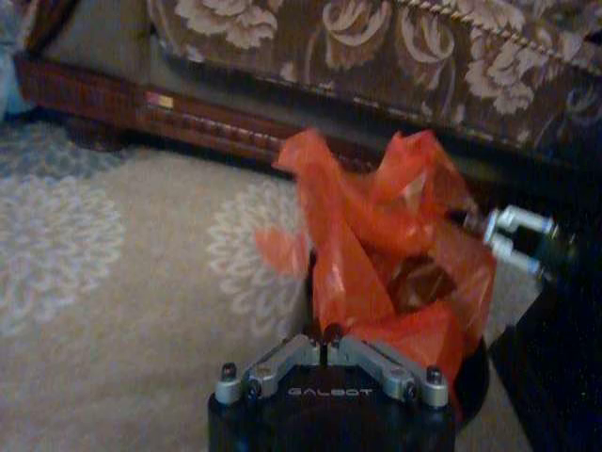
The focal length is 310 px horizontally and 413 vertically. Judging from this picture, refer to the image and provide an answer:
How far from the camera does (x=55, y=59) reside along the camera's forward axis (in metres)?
0.670

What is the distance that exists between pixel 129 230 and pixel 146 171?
0.173m

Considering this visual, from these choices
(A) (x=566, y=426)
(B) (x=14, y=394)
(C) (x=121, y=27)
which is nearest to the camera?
(B) (x=14, y=394)

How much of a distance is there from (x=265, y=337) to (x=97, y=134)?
587 mm

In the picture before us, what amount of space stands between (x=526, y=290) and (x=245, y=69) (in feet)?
2.959

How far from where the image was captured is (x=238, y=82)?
28.67 inches

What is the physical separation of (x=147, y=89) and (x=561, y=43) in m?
0.963

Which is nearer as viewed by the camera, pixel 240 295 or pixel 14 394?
pixel 14 394

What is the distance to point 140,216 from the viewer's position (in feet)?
2.268

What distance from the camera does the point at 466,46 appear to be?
0.652m

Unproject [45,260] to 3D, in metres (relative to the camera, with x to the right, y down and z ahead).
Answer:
(-0.483, 0.043, 0.563)

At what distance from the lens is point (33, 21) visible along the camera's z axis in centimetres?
62.5

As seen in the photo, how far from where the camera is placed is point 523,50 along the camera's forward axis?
2.214ft

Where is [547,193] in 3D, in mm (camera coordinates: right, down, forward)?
(739, -82, 931)

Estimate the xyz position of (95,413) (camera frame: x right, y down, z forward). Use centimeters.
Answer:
(-30.6, 20.1, 44.1)

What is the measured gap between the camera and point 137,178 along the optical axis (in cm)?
76.4

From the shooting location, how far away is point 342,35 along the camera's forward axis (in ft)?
2.031

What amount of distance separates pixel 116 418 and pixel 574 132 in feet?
3.500

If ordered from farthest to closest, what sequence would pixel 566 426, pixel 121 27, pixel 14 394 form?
pixel 121 27 → pixel 566 426 → pixel 14 394

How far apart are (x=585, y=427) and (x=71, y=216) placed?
3.333ft

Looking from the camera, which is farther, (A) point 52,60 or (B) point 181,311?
(A) point 52,60

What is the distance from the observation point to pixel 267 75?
25.34 inches

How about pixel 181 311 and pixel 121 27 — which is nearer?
pixel 181 311
